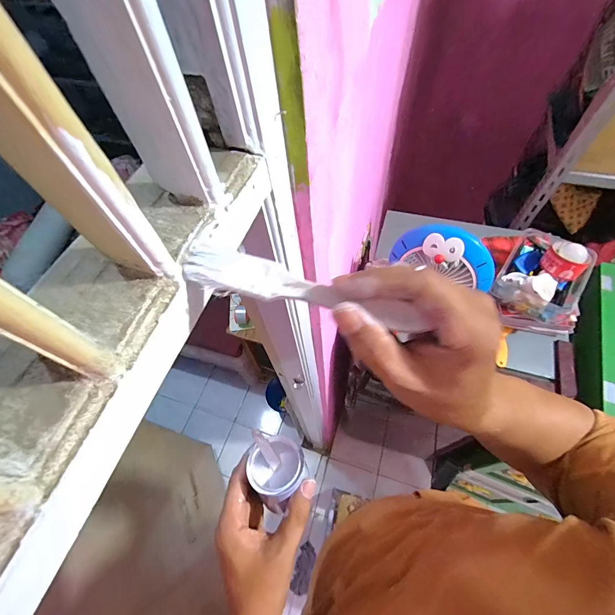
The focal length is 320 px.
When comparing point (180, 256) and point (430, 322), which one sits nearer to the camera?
point (430, 322)

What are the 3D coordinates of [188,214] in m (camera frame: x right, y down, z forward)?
(-0.087, -0.068, 0.237)

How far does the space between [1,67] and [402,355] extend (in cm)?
20.2

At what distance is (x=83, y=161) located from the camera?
137mm

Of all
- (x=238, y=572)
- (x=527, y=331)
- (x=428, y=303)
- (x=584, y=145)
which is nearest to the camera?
(x=428, y=303)

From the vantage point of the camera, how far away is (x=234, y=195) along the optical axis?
0.841 feet

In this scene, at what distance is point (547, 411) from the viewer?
295mm

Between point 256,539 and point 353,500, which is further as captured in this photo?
point 353,500

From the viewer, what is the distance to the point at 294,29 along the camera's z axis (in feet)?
0.77

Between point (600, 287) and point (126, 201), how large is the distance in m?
1.14

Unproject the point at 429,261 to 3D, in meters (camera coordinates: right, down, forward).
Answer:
(0.283, -0.108, 0.752)

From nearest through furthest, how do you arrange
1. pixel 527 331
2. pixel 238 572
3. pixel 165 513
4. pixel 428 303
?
pixel 428 303 → pixel 238 572 → pixel 527 331 → pixel 165 513

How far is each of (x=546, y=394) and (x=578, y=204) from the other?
1.22 meters

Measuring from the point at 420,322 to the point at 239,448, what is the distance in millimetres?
2292

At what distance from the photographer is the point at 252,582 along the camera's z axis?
0.897ft

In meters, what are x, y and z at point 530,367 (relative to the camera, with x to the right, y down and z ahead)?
(0.587, 0.158, 0.851)

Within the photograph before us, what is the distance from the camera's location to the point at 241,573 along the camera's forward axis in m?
0.28

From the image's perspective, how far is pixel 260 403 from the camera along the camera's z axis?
7.448 ft

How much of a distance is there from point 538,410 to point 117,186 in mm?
354

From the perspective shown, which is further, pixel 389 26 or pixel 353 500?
pixel 353 500

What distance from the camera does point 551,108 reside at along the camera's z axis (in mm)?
1139

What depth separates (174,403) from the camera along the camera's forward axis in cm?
219.4

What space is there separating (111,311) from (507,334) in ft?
3.07
